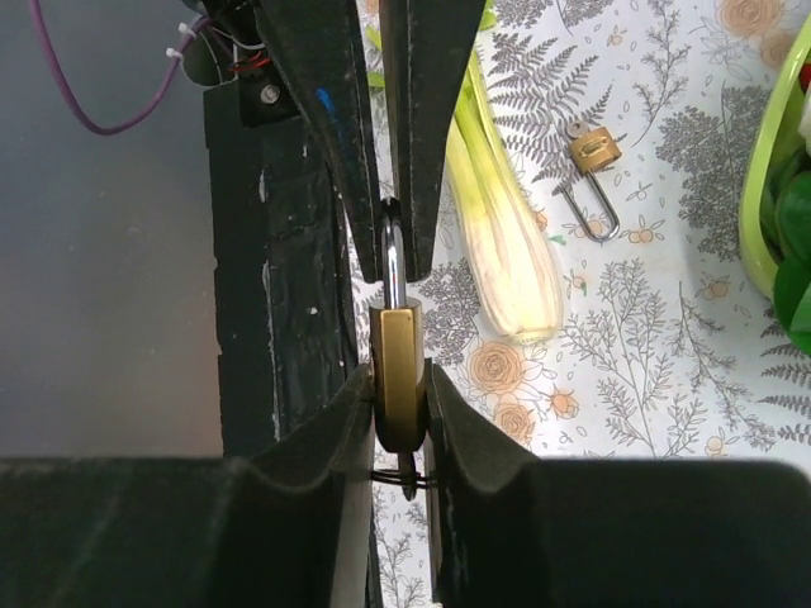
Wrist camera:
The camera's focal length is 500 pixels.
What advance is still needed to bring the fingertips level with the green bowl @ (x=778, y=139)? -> Roughly 179 millimeters.
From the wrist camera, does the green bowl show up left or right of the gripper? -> Right, that's it.
